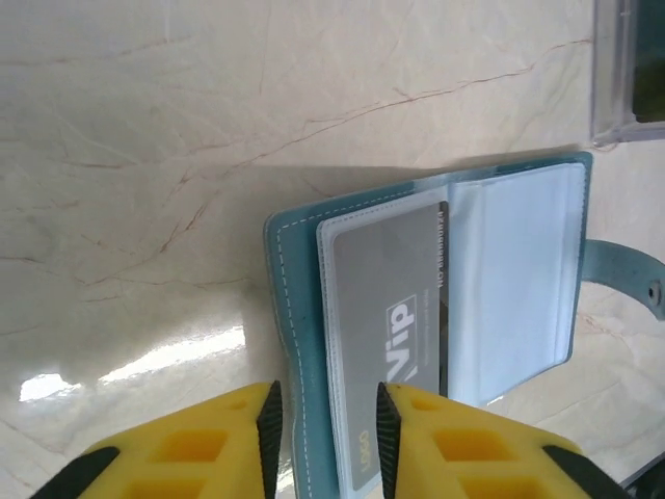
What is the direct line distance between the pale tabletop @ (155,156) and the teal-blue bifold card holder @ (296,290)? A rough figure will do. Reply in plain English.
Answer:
roughly 49 mm
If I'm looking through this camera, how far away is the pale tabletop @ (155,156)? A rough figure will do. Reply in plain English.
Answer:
Looks like 101 mm.
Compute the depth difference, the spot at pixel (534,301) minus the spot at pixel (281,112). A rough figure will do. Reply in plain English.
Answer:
About 63 mm further away.
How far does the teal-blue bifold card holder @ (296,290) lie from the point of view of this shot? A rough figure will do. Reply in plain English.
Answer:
Roughly 106 mm.
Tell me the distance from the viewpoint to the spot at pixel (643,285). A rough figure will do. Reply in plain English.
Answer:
Roughly 161 mm.
